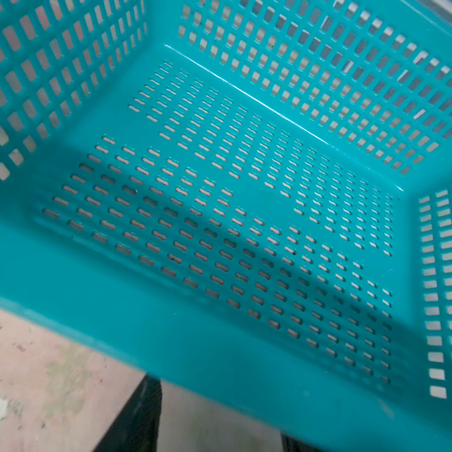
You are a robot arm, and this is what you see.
Question: You're looking through the wrist camera. How would you move to aim straight at the teal perforated basket at [263, 193]?
Answer: 37 mm right and 31 mm up to line up with the teal perforated basket at [263, 193].

Question: How far ahead, along the approach direction, is the teal perforated basket at [263, 193] from the gripper fingers?
Answer: Approximately 115 mm.

